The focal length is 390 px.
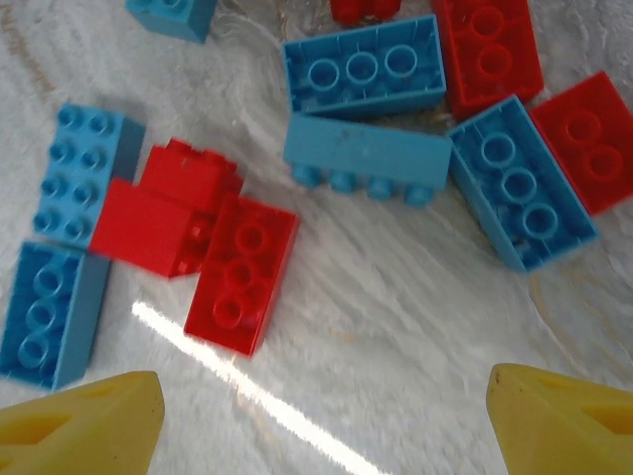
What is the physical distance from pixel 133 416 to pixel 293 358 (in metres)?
0.109

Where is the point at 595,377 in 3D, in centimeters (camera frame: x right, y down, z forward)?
(12.1, 6.1, 16.8)

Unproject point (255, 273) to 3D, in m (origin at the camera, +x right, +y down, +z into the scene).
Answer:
(-0.026, 0.015, 0.166)

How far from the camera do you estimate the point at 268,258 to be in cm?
16.7

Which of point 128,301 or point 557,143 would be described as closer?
point 557,143

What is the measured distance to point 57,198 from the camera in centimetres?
17.9

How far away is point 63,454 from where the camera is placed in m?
0.060

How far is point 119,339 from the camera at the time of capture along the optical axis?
0.195 metres

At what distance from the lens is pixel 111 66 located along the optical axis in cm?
19.8

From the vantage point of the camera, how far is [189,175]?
160 mm

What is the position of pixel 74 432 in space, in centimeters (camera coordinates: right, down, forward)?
(-3.9, 3.2, 6.4)

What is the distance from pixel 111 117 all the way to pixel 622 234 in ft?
0.761

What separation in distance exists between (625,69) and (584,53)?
0.061ft

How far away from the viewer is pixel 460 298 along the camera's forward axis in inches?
6.91

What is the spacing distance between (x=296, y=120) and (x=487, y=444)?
6.42 inches

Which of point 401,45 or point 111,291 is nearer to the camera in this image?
point 401,45

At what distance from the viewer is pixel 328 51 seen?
164 mm

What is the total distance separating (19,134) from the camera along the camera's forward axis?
20.4 centimetres

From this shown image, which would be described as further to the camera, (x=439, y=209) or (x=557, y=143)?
(x=439, y=209)

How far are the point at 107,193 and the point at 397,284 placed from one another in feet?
0.431

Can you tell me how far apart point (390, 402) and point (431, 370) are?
23 mm
